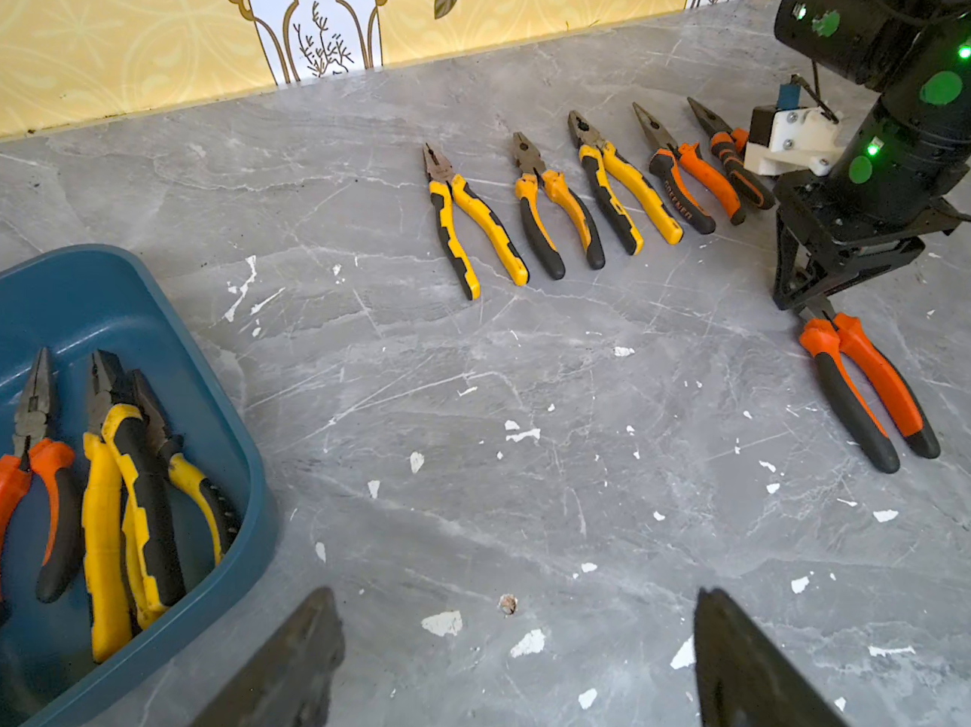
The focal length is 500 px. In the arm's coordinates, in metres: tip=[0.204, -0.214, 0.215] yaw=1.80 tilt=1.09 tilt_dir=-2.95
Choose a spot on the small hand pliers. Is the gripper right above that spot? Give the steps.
Small hand pliers: pixel (103, 518)
Where the gripper would land: (483, 678)
Error right in the picture ~ -0.215 m
Error up in the picture ~ 0.070 m
Picture right, in the arm's axes = (cos(yaw), sin(yaw)) = (cos(1.80), sin(1.80)) = (-0.227, 0.974)
Picture up, in the arm's axes = (-sin(yaw), cos(yaw)) = (-0.974, -0.227)
Move = error right * picture right + error up * picture up = -0.215 * (-0.227, 0.974) + 0.070 * (-0.974, -0.227) = (-0.019, -0.225) m
New position = tip + move = (0.204, -0.214) + (-0.019, -0.225) = (0.185, -0.439) m
Distance to move = sqrt((-0.019)**2 + (-0.225)**2) = 0.226 m
Lined up (within 0.02 m)? 0.226 >= 0.02, so no
